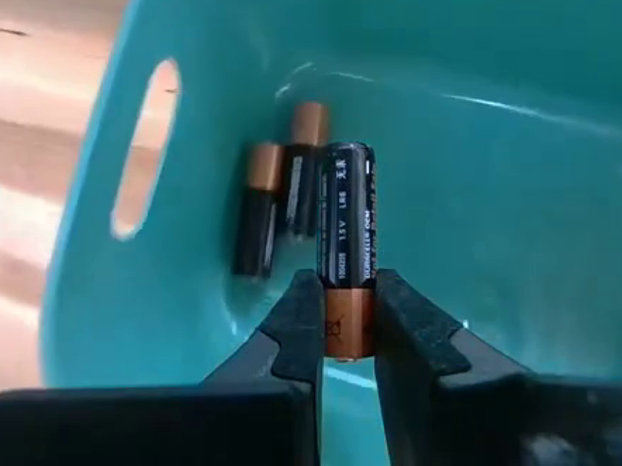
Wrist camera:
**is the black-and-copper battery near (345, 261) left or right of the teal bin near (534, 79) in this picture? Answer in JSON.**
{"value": "left"}

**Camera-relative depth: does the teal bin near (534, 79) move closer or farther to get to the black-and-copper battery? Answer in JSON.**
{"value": "closer"}

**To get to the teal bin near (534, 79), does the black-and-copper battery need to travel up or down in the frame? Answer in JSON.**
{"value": "up"}

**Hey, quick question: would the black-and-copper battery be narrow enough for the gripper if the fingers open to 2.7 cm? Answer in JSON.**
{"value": true}

